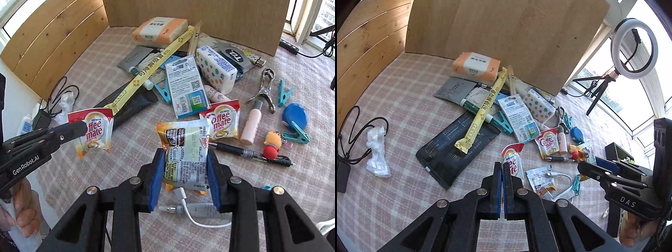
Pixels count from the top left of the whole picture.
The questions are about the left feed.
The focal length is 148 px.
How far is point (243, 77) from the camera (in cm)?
24.9
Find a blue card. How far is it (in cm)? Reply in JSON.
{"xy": [187, 88], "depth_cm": 23.2}
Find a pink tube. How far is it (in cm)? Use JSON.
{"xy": [251, 124], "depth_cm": 19.3}
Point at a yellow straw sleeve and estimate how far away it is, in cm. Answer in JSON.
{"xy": [151, 66], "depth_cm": 24.9}
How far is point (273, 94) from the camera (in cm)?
22.6
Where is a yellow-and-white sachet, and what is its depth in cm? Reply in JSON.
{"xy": [186, 146], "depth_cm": 10.5}
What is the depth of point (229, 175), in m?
0.082
